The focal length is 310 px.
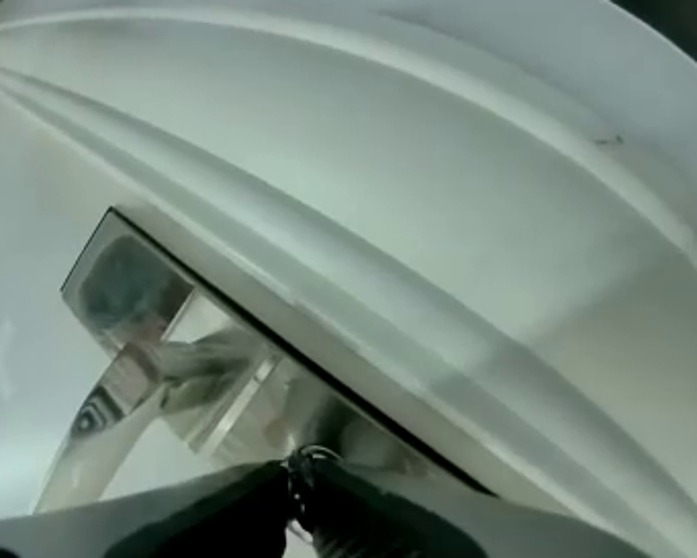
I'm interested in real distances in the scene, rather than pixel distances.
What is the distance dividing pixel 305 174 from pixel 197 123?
64mm

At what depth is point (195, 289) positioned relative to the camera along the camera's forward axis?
0.14m

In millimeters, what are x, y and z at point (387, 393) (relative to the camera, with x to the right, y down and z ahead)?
(16, 45, 118)

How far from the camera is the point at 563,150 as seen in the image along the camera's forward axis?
0.09 metres

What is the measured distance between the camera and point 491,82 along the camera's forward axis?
0.326 ft

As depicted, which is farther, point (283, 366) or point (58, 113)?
point (58, 113)

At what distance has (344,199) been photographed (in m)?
0.11

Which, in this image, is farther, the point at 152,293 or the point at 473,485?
the point at 152,293

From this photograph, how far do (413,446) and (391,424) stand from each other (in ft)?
0.04

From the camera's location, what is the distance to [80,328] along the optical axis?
0.494 feet

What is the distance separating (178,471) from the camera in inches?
4.94

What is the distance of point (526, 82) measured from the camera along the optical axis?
0.319 feet

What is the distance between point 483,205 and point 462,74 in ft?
0.16

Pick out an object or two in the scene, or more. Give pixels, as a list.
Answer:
- small key (307, 462)

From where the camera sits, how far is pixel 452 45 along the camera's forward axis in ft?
0.34

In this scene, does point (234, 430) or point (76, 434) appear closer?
point (76, 434)

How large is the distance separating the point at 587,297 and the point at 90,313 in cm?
23.9

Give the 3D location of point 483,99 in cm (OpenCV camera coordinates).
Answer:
(4.8, -6.3, 9.9)
